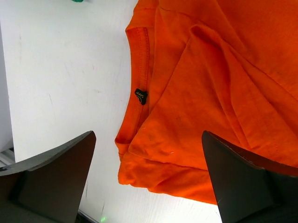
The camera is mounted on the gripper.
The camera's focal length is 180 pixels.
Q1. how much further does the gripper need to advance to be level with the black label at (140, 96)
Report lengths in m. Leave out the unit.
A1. 0.073

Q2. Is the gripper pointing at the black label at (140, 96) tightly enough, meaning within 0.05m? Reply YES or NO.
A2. YES

